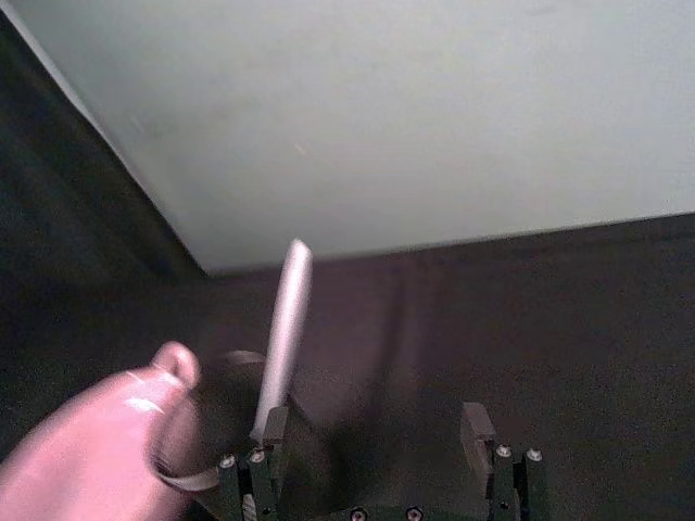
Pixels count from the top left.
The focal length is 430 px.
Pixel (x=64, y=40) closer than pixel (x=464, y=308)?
No
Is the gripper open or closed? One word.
Open
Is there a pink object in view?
Yes, there is a pink object at the lower left.
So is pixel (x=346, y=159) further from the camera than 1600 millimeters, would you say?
No
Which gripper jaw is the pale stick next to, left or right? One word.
Left
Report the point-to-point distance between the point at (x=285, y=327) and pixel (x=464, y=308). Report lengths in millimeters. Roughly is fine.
217
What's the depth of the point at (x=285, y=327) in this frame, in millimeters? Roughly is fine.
226
